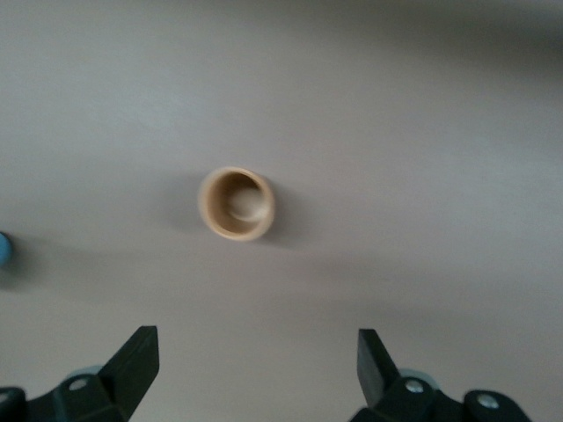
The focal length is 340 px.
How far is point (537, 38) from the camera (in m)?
0.488
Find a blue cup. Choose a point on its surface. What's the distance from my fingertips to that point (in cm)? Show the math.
Where the fingertips would meet: pixel (261, 336), depth ≈ 16.4 cm
Blue cup: pixel (4, 250), depth ≈ 49.3 cm
Forward = object depth - fingertip depth = 49.3 - 16.4 = 32.9 cm
Right of the fingertips ≈ -39.7 cm
Down from the fingertips ≈ -0.4 cm
Straight-line distance = √(forward² + right² + down²) = √(32.9² + (-39.7)² + (-0.4)²) = 51.6 cm
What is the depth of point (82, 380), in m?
0.108
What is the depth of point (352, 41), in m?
0.485
